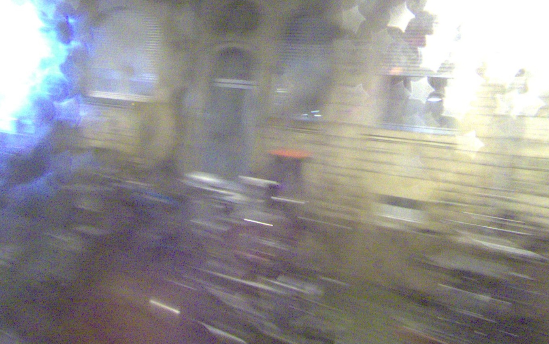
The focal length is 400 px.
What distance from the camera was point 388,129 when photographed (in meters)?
7.04

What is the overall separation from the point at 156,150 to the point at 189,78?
1653 mm

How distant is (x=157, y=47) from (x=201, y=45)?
1.20 meters

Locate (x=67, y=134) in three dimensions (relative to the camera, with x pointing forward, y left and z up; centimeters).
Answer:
(546, 269, 47)

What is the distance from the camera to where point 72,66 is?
5.40 meters

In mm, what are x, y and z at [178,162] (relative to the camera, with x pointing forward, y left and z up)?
(8623, 1998, 202)

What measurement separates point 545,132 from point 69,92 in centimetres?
658

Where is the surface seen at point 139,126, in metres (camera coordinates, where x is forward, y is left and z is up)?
(8.97, 2.94, 0.96)

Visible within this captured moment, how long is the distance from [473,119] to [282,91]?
12.5 ft

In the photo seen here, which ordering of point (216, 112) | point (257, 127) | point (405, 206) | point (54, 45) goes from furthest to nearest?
point (216, 112) → point (257, 127) → point (405, 206) → point (54, 45)

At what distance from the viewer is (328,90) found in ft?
24.2

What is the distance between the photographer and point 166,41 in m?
8.68

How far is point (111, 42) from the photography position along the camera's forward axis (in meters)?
9.54

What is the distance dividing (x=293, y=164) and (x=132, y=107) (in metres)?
4.19

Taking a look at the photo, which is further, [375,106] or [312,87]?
[312,87]

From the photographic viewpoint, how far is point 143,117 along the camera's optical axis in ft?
29.3

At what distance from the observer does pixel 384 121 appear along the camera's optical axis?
705 centimetres

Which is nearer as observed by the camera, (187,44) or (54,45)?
(54,45)

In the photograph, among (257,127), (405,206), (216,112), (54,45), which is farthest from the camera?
(216,112)

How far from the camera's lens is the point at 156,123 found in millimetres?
8798

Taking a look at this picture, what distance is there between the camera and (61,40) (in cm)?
528

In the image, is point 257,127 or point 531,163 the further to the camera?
point 257,127

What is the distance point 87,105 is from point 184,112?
2.59 m
